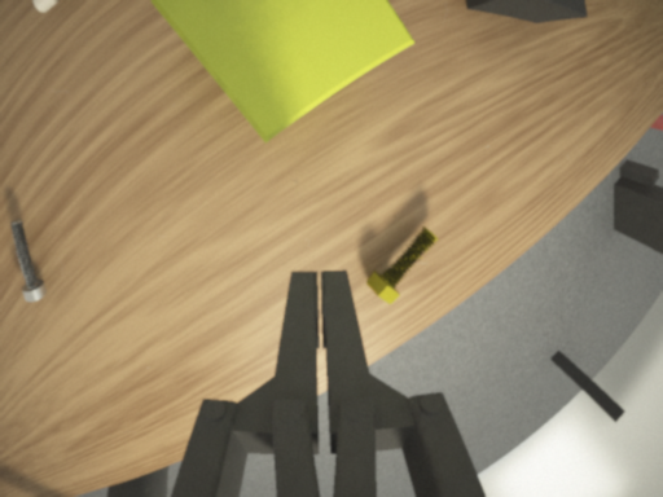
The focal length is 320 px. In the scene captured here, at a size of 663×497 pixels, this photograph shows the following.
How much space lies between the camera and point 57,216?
11.9 centimetres

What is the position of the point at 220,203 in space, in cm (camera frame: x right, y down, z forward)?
(-5.2, -2.1, 14.2)

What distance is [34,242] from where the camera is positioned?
0.119 meters

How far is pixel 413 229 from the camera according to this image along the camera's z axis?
0.176m

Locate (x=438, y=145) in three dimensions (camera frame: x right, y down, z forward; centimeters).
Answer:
(5.8, -5.6, 15.9)

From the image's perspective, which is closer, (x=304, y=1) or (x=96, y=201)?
(x=304, y=1)

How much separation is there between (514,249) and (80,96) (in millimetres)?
280

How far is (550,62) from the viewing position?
15.4cm

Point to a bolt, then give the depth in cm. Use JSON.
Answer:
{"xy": [402, 267], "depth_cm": 16.8}

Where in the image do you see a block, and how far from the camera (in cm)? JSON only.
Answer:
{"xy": [285, 49], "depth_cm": 7.5}

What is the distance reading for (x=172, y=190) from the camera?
0.438ft

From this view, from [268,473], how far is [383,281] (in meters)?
2.261

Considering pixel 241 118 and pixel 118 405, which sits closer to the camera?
pixel 241 118

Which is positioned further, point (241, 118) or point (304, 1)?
point (241, 118)

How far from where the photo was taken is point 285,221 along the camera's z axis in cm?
15.4

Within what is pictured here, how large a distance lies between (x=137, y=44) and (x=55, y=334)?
6.82 inches

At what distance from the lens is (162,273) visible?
0.483 ft

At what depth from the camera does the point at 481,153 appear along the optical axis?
168 millimetres

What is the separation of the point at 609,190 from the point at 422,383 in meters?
1.864
